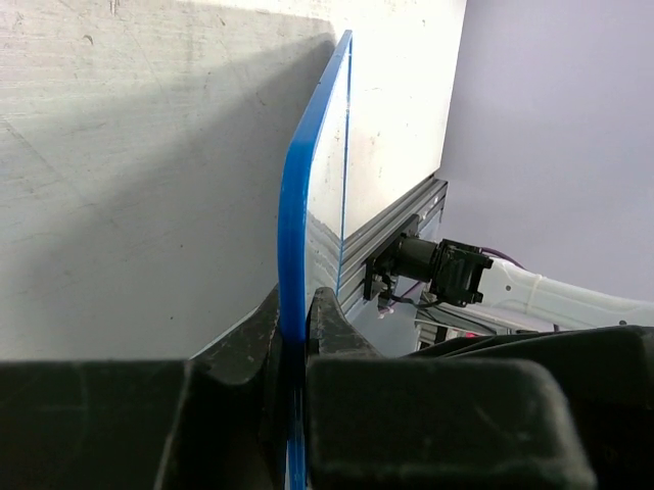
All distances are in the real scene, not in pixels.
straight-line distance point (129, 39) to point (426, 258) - 0.484 meters
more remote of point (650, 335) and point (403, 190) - point (403, 190)
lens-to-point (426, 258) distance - 0.582 meters
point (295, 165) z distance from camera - 0.085 meters
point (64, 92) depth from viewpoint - 0.159 meters
